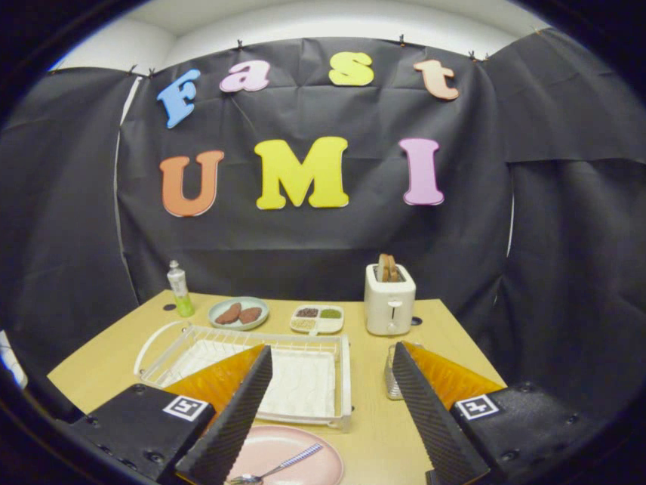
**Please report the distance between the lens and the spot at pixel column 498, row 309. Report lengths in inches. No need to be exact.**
34 inches

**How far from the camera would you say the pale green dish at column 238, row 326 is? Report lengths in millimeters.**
632 millimeters

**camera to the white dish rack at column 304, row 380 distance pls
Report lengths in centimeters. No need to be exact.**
42 centimeters

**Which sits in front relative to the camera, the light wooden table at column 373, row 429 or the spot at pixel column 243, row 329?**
the light wooden table at column 373, row 429

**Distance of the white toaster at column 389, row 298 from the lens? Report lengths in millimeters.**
586 millimeters

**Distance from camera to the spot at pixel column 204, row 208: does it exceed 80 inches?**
nope

